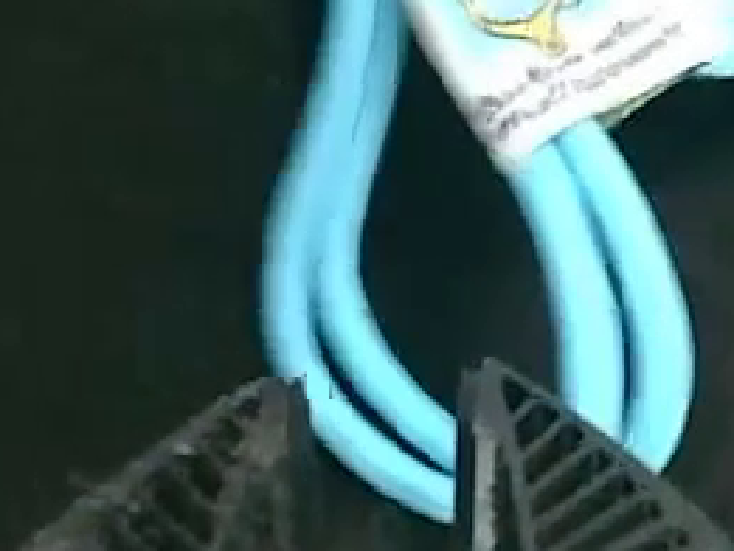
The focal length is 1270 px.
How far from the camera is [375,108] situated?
166 millimetres

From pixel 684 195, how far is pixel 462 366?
41mm

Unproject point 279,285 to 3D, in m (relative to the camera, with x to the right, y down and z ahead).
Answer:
(-0.011, 0.001, 0.166)

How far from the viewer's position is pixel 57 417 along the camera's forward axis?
167 millimetres

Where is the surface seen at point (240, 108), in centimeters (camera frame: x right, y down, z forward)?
(-1.7, -2.3, 17.2)

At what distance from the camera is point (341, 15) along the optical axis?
16.6 centimetres

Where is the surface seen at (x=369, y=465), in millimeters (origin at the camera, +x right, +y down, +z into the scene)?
(0, 25, 167)

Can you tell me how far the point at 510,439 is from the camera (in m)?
0.120

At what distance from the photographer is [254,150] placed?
0.172 meters

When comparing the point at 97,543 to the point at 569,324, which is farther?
the point at 569,324

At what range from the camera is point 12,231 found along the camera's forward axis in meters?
0.167

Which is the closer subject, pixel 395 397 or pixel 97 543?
pixel 97 543

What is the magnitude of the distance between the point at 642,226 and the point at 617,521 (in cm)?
5.7

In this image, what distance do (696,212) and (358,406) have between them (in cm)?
5.6

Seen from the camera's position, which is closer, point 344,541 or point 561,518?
point 561,518

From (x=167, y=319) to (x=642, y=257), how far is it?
62 mm

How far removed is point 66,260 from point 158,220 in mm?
13

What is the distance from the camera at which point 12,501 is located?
0.166 meters

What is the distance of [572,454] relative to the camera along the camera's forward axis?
0.116 m

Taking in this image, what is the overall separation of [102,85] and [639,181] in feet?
0.247

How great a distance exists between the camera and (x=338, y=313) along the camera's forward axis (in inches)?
6.56
